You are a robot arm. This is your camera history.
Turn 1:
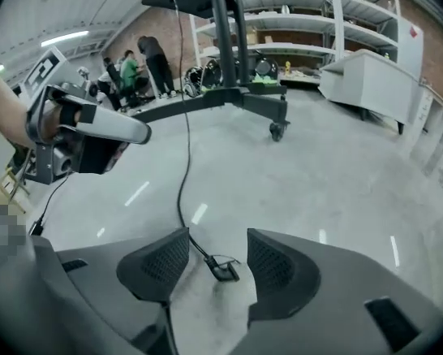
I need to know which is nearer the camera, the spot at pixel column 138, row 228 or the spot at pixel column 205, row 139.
spot at pixel column 138, row 228

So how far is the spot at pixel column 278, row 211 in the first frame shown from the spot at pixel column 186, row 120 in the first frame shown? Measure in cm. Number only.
59.7

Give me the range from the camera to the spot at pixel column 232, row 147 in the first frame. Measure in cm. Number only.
33.8

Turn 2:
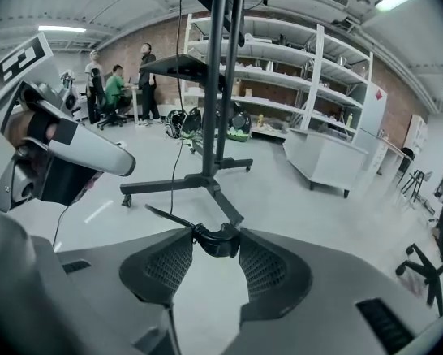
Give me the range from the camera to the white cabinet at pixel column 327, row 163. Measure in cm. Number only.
74.7

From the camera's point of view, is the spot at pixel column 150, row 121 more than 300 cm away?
no

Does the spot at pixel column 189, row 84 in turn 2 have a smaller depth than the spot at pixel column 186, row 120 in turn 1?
no

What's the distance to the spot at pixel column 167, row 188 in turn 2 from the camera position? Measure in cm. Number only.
56.4

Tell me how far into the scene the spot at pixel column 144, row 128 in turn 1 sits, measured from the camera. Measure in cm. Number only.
11.7

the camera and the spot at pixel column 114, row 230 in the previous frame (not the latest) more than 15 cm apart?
yes

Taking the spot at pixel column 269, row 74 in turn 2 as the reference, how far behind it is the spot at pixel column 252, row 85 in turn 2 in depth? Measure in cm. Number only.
59.1

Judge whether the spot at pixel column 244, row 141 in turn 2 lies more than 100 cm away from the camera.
yes

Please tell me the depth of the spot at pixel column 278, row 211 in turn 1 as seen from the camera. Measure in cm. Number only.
18.8

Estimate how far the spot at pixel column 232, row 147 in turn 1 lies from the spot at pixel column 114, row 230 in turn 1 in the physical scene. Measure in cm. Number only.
34.4

